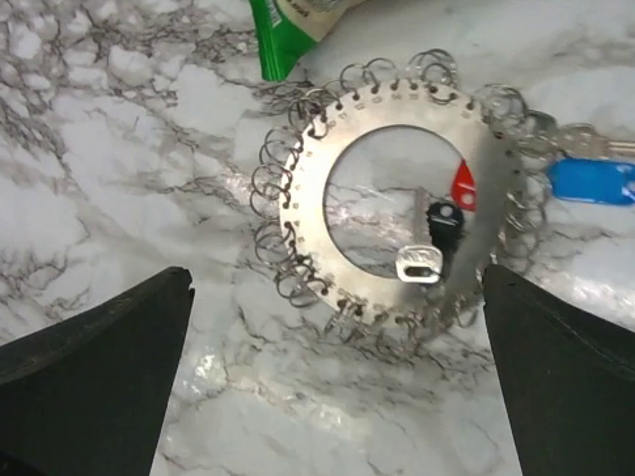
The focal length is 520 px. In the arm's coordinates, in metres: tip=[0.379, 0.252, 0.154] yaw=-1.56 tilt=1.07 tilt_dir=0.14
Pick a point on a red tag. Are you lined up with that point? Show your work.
Red tag: pixel (462, 191)
Where the gripper would land if it went straight down: (401, 290)
Gap right in the picture ~ 0.036 m
Gap up in the picture ~ 0.054 m
Picture right, in the arm's axes = (cos(yaw), sin(yaw)) = (cos(-1.56), sin(-1.56)) = (0.011, -1.000)
Picture up, in the arm's axes = (-sin(yaw), cos(yaw)) = (1.000, 0.011)
Move = gap right * picture right + gap up * picture up = 0.036 * (0.011, -1.000) + 0.054 * (1.000, 0.011) = (0.054, -0.035) m
New position = tip + move = (0.379, 0.252) + (0.054, -0.035) = (0.433, 0.217) m
Length of the move = sqrt(0.054**2 + (-0.035)**2) = 0.064 m
Lined up (within 0.02 m)? 0.064 >= 0.02, so no
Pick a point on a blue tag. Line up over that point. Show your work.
Blue tag: pixel (610, 182)
Where the gripper would land if it went straight down: (401, 290)
Gap right in the picture ~ 0.111 m
Gap up in the picture ~ 0.053 m
Picture right, in the arm's axes = (cos(yaw), sin(yaw)) = (cos(-1.56), sin(-1.56)) = (0.011, -1.000)
Picture up, in the arm's axes = (-sin(yaw), cos(yaw)) = (1.000, 0.011)
Move = gap right * picture right + gap up * picture up = 0.111 * (0.011, -1.000) + 0.053 * (1.000, 0.011) = (0.054, -0.110) m
New position = tip + move = (0.379, 0.252) + (0.054, -0.110) = (0.433, 0.142) m
Length of the move = sqrt(0.054**2 + (-0.110)**2) = 0.123 m
Lined up before the move (within 0.02 m)? 0.123 >= 0.02, so no
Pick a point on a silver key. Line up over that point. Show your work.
Silver key: pixel (579, 141)
Where the gripper would land if it went straight down: (401, 290)
Gap right in the picture ~ 0.098 m
Gap up in the picture ~ 0.077 m
Picture right, in the arm's axes = (cos(yaw), sin(yaw)) = (cos(-1.56), sin(-1.56)) = (0.011, -1.000)
Picture up, in the arm's axes = (-sin(yaw), cos(yaw)) = (1.000, 0.011)
Move = gap right * picture right + gap up * picture up = 0.098 * (0.011, -1.000) + 0.077 * (1.000, 0.011) = (0.078, -0.097) m
New position = tip + move = (0.379, 0.252) + (0.078, -0.097) = (0.457, 0.155) m
Length of the move = sqrt(0.078**2 + (-0.097)**2) = 0.124 m
Lined up before the move (within 0.02 m)? 0.124 >= 0.02, so no
